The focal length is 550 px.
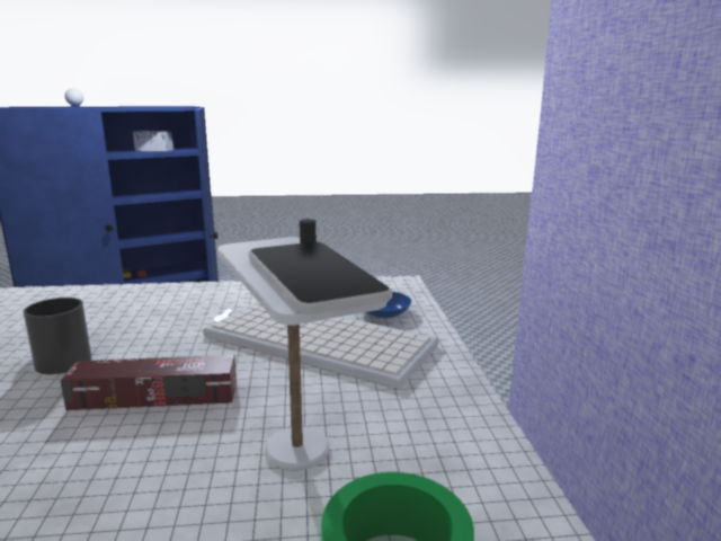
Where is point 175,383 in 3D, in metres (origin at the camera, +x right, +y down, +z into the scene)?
(-0.201, 0.123, 0.591)

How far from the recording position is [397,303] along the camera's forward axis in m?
0.87

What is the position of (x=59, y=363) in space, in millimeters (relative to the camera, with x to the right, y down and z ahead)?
(-365, 113, 661)

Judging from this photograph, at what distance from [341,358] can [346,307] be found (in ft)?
1.00

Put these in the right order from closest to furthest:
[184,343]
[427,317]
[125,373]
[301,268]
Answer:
[301,268] < [125,373] < [184,343] < [427,317]

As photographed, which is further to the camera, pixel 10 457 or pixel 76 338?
pixel 76 338

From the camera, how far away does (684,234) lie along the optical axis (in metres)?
0.61

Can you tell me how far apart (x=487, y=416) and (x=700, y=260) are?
286mm

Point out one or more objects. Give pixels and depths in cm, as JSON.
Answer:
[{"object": "keyboard", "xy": [331, 344], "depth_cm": 71.0}, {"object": "cap", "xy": [308, 230], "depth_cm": 52.2}, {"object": "box", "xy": [149, 382], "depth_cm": 58.8}, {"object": "mug", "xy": [56, 334], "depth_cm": 65.0}]

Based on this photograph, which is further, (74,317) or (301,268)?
(74,317)

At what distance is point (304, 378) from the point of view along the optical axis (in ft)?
2.16

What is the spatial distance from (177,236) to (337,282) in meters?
2.02

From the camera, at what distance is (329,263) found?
45.4 centimetres

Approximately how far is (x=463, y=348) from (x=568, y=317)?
251 millimetres

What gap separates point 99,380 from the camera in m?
0.58

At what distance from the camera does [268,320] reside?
0.78 m

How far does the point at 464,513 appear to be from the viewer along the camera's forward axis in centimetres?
38.5

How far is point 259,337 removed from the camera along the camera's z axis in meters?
0.73
